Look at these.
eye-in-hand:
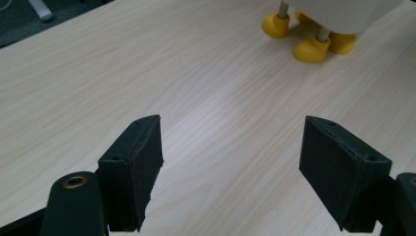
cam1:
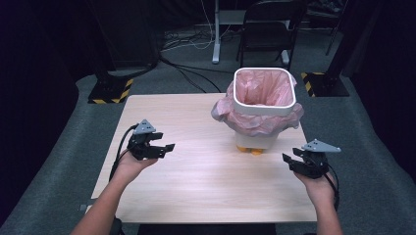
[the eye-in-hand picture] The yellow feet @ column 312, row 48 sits 34.2 cm from the camera.
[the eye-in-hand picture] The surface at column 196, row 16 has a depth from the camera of 41.2 cm.
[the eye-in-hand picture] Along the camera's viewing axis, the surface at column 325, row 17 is 27.6 cm out.
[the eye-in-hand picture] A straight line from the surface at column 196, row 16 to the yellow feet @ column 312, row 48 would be 19.3 cm long.
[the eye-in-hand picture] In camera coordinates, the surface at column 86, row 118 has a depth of 29.4 cm.
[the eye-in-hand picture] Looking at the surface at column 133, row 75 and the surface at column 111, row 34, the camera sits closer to the surface at column 133, row 75.
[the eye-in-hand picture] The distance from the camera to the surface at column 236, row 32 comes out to 38.7 cm.
